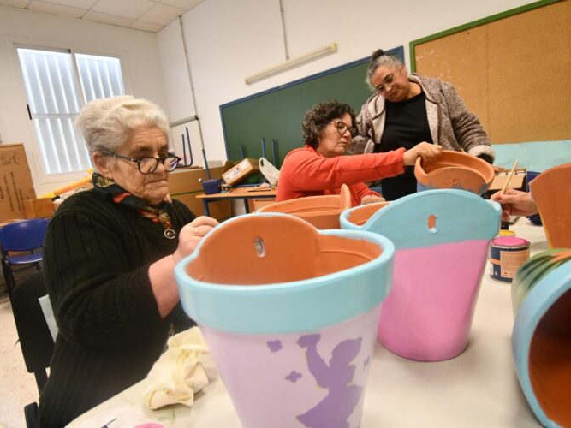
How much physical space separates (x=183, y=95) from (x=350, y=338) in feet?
18.2

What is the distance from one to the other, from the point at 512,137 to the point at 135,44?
5.11m

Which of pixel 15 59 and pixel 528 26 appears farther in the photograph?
pixel 15 59

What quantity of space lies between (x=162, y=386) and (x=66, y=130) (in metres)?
5.05

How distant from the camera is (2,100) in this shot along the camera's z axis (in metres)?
3.86

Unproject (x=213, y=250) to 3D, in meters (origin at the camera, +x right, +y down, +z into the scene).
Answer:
(-0.08, 0.04, 0.36)

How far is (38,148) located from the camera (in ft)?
13.7

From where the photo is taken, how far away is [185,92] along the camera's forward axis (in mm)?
5162

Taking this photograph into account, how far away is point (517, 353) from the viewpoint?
1.22 ft

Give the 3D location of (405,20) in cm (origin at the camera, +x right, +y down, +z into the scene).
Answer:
(102, -165, 291)

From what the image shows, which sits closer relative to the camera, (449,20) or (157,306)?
(157,306)

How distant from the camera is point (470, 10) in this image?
8.49 feet

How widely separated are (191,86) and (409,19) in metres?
3.29

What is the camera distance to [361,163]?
122cm

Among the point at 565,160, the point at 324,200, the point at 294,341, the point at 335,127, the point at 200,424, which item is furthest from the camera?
the point at 565,160

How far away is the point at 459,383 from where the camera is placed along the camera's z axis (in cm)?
45

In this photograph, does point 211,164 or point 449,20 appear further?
point 211,164

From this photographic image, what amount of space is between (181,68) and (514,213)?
5.18 meters

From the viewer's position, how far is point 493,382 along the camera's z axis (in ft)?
1.46

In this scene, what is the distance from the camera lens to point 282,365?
0.27 m

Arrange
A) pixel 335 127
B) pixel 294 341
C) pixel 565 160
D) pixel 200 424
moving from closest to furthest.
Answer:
pixel 294 341 < pixel 200 424 < pixel 335 127 < pixel 565 160

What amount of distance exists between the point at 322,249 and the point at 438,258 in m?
0.15

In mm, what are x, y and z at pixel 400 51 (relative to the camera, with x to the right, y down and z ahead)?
(1003, -1422, 2982)
